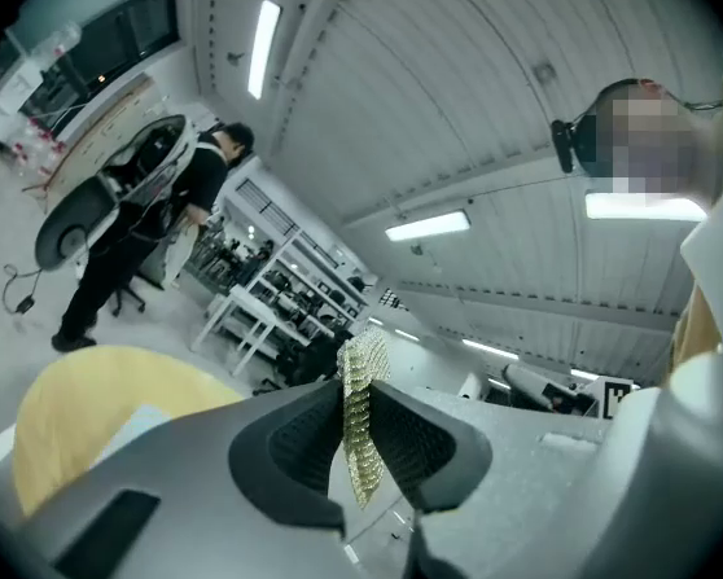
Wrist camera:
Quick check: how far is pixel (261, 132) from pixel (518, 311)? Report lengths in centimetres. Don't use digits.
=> five hundred five centimetres
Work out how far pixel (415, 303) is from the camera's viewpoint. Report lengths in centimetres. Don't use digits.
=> four hundred ninety-two centimetres
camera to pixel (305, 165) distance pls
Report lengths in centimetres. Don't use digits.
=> two hundred ninety centimetres
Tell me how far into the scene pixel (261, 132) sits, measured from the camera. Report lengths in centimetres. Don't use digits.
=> two hundred sixty-one centimetres
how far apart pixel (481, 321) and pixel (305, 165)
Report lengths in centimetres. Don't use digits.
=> four hundred fifty-four centimetres
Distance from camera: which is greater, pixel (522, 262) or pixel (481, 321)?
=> pixel (481, 321)
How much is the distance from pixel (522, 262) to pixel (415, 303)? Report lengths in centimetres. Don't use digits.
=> three hundred eight centimetres
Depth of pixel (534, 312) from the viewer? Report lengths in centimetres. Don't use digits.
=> two hundred twenty-five centimetres
